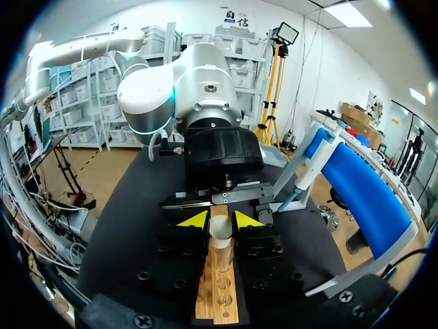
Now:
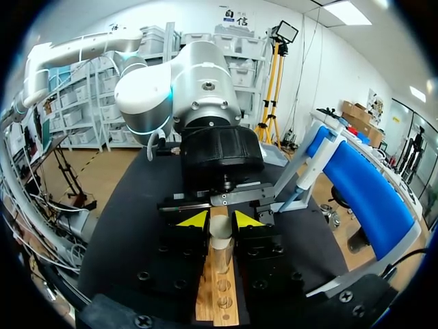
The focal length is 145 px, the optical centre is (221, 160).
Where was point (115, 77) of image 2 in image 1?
[115, 76]
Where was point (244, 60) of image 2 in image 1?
[245, 61]
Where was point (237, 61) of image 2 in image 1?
[237, 62]
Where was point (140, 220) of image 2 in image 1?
[141, 219]
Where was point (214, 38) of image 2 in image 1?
[215, 39]
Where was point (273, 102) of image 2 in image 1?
[273, 103]
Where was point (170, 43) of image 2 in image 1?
[171, 43]
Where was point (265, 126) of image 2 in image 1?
[264, 127]
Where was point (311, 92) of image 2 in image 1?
[310, 93]
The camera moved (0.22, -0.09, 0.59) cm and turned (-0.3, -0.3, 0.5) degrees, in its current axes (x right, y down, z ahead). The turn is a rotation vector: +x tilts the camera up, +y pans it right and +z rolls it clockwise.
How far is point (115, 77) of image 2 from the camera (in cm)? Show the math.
Same point in image 1: (115, 76)
Lens distortion: too large to triangulate
Depth by eye ≈ 133.6 cm
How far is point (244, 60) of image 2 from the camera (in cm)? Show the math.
Same point in image 1: (245, 61)
Lens distortion: too large to triangulate
Depth by eye ≈ 158.2 cm
